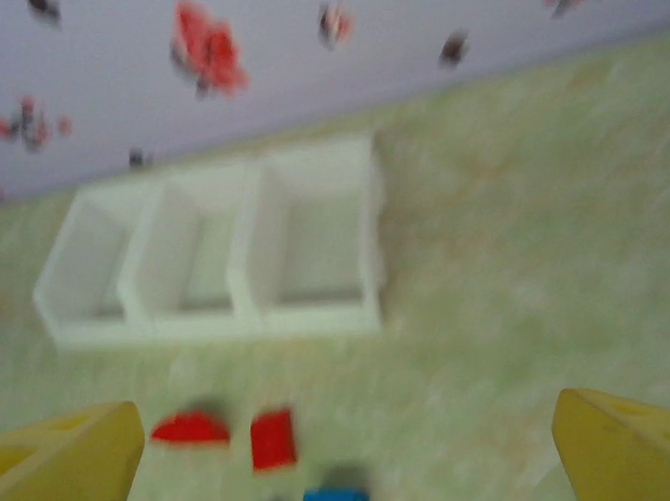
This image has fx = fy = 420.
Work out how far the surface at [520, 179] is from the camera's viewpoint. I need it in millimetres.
414 mm
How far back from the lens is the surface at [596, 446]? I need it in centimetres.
7.8 cm
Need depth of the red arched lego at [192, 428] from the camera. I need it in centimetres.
36.1 cm
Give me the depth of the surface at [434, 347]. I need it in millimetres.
361 mm
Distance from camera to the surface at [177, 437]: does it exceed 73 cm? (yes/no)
No
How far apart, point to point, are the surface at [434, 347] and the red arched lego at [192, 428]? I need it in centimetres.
22.0 cm
